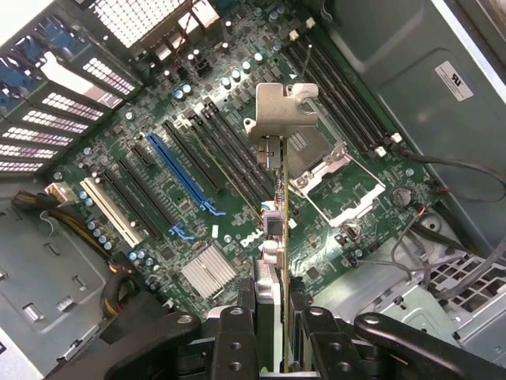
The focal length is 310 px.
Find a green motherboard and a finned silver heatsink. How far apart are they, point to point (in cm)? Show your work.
Green motherboard: pixel (238, 88), depth ≈ 32.1 cm
Finned silver heatsink: pixel (209, 270), depth ≈ 32.4 cm
Gap in the image plane ≈ 19.1 cm
Depth gap = 32.4 − 32.1 = 0.3 cm
Total distance = √(gap in the image plane² + depth gap²) = √(19.1² + 0.3²) = 19.1 cm
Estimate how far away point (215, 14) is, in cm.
28.9
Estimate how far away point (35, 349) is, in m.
0.201
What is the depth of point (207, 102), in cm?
30.8
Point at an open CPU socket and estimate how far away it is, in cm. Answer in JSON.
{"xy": [336, 182], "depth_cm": 32.8}
